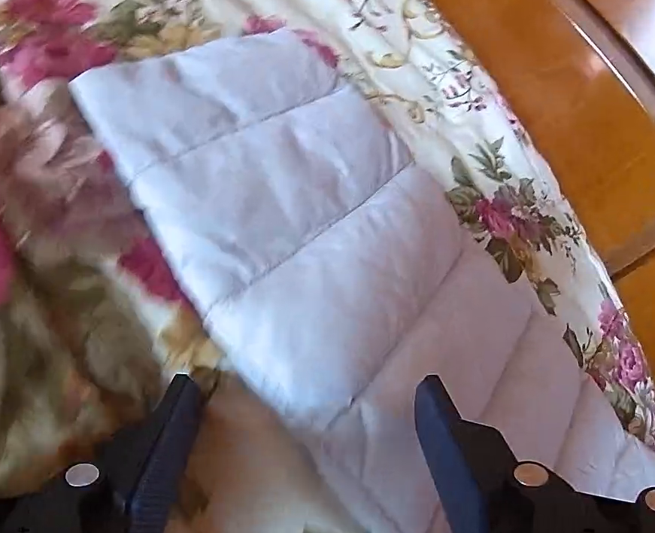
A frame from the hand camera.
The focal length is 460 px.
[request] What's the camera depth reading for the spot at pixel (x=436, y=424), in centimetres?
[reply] I'd say 10.0 centimeters.
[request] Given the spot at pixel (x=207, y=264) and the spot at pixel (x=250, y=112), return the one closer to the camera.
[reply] It looks like the spot at pixel (x=207, y=264) is nearer.
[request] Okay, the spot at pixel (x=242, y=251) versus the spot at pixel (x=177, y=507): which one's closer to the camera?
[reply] The spot at pixel (x=177, y=507) sits closer.
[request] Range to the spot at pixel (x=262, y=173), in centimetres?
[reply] Approximately 15.9 centimeters.
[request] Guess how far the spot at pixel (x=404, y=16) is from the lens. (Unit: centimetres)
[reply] About 31.5 centimeters from the camera.
